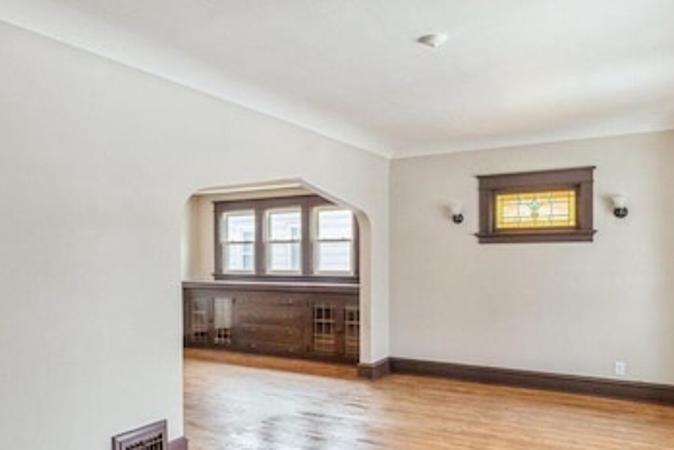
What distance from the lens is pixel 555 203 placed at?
580 cm

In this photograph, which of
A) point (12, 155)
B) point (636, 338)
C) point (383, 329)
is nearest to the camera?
point (12, 155)

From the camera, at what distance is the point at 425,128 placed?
556 centimetres

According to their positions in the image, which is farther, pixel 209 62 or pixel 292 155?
pixel 292 155

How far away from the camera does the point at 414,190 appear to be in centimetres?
648

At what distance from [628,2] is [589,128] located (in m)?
2.76

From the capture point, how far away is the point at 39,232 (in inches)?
109

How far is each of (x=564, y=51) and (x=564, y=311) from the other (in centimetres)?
293

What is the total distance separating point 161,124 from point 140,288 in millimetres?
1014

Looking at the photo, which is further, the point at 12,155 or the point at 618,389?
the point at 618,389

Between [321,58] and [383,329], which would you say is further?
[383,329]

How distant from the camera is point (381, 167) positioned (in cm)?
646

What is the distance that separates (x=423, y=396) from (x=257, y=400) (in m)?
1.57

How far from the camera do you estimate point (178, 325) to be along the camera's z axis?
3583 millimetres

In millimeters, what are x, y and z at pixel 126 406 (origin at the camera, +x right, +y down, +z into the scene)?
(-1223, 1053, 3202)

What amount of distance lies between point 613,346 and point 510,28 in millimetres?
3536

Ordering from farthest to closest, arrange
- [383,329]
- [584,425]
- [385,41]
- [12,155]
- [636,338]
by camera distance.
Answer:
[383,329] → [636,338] → [584,425] → [385,41] → [12,155]

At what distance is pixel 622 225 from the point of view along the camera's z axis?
5.45m

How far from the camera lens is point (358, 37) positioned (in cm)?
327

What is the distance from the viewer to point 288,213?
323 inches

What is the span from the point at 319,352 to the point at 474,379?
207 cm

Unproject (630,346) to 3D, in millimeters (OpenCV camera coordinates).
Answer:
(2675, 1125, 5349)

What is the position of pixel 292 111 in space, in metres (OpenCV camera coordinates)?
(-0.37, -0.91, 4.66)
